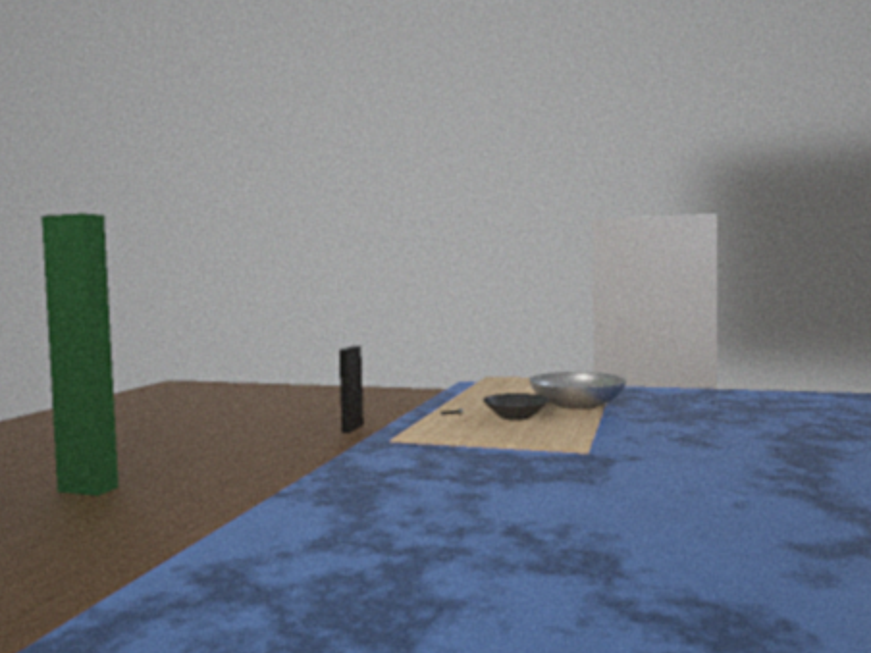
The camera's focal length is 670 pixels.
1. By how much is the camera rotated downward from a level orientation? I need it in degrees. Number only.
5
